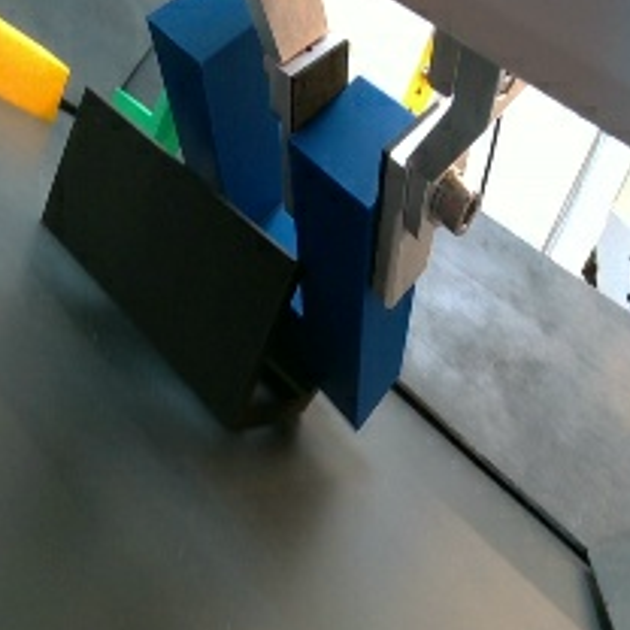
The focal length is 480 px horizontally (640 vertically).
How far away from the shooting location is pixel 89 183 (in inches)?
7.74

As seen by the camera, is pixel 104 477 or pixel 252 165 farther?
pixel 252 165

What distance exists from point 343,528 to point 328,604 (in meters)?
0.037

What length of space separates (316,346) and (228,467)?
52 mm

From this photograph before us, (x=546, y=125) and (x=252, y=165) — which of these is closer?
(x=252, y=165)

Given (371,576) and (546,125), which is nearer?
(371,576)

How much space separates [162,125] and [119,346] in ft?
0.903

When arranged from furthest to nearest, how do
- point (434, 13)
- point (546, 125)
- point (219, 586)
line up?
point (546, 125), point (219, 586), point (434, 13)

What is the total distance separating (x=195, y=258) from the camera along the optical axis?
172mm

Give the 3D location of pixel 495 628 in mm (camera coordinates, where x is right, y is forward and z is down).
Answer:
(63, 163, 82)

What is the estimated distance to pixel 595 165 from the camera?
503 mm

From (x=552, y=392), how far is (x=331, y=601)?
31.7 cm

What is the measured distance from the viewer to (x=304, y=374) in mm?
198

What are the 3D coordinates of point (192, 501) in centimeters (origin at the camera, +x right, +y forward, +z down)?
(-3.1, 11.9, 3.5)

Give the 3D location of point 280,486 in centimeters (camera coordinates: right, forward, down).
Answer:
(-1.1, 15.2, 4.1)

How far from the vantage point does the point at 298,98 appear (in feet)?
0.425

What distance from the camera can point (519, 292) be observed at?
1.410 feet

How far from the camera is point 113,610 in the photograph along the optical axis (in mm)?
82

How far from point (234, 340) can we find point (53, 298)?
0.202ft

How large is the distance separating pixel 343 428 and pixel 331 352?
0.069m

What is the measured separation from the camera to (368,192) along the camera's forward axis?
0.402ft

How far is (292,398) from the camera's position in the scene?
19.5cm

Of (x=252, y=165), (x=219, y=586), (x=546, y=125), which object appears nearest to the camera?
(x=219, y=586)
